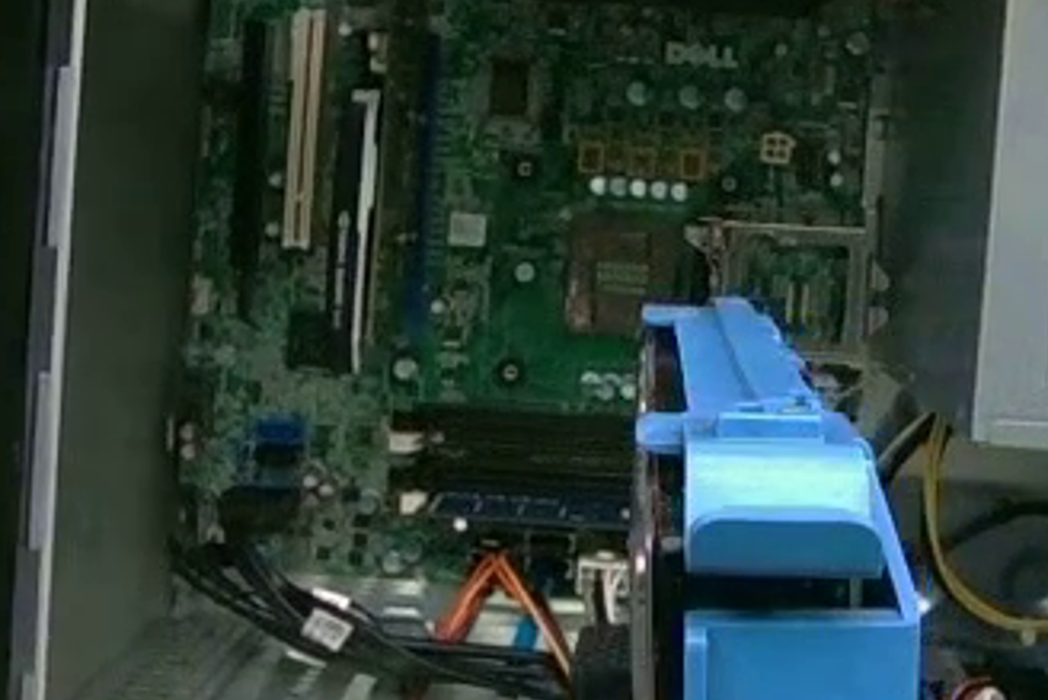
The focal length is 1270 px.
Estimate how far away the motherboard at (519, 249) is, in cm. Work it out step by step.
True size ≈ 24.7 cm
Edges: (195, 225), (873, 277)
Size in pixels = √((873 - 195)² + (277 - 225)²) = 680 px
Depth = focal length × true size / size in pixels = 1270 × 24.7 / 680 = 46.1 cm
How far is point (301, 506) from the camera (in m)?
0.463
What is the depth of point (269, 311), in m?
0.465
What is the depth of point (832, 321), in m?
0.467
